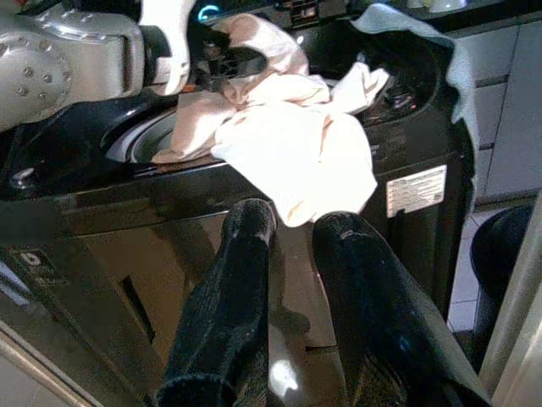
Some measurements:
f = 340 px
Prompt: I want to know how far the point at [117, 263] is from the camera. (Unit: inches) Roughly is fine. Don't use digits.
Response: Sixteen inches.

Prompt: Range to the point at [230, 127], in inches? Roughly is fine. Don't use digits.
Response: Fourteen inches.

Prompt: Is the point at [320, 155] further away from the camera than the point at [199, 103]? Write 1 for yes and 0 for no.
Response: 0

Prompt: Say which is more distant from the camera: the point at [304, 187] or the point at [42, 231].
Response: The point at [42, 231].

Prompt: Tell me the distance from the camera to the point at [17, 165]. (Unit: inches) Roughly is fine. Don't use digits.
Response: Seventeen inches.

